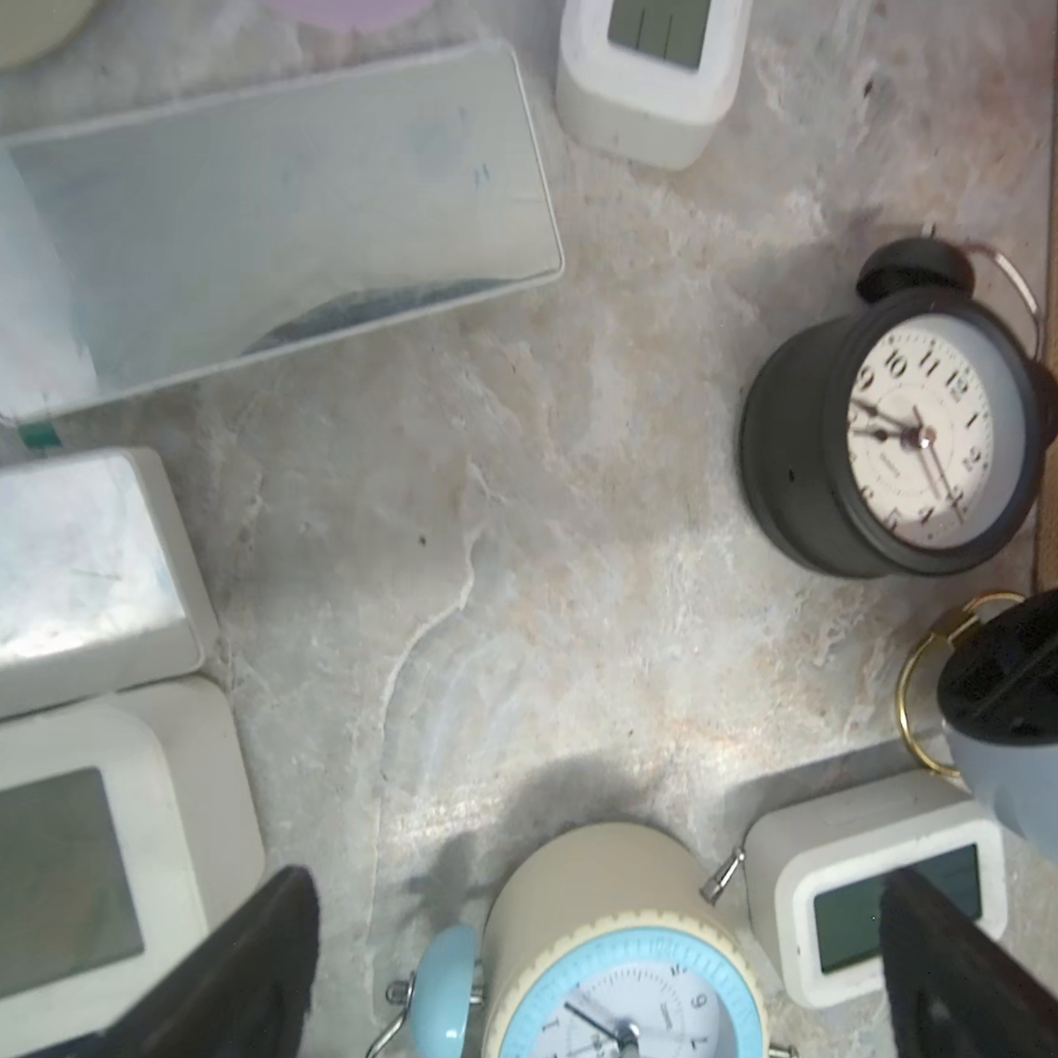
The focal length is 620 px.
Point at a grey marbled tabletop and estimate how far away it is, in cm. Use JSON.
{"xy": [507, 552], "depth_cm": 20.7}
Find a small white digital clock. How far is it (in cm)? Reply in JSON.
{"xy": [648, 63], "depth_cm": 18.0}
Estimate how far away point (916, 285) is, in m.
0.200
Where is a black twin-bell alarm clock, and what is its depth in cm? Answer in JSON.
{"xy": [877, 438], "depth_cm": 19.1}
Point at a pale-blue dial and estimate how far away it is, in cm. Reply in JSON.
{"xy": [621, 976], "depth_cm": 17.8}
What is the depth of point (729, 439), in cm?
22.2
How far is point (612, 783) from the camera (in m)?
0.219
